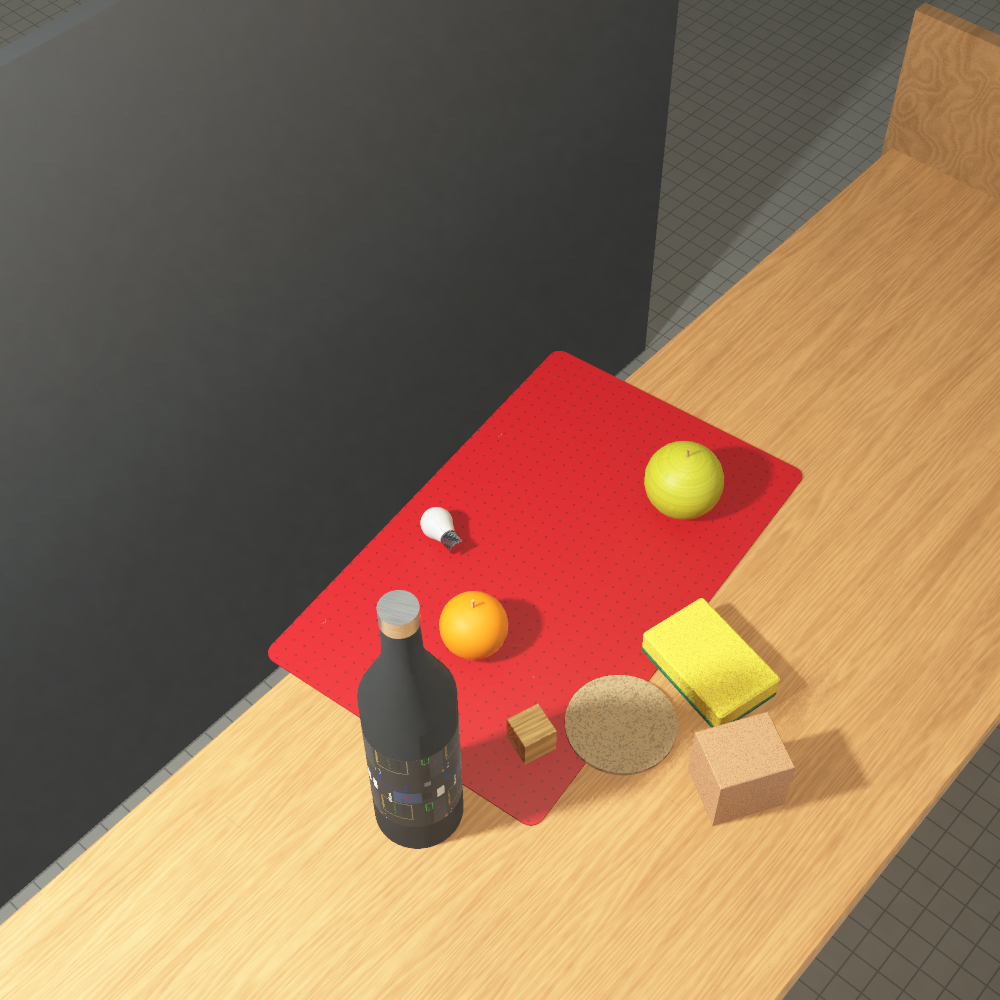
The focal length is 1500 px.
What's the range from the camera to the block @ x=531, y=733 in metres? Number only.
1.29
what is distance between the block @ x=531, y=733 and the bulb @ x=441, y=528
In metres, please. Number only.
0.24
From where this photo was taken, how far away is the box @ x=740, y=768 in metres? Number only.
1.23
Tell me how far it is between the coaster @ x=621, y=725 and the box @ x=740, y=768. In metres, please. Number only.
0.13
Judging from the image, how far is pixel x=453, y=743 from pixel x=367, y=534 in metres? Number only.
0.93
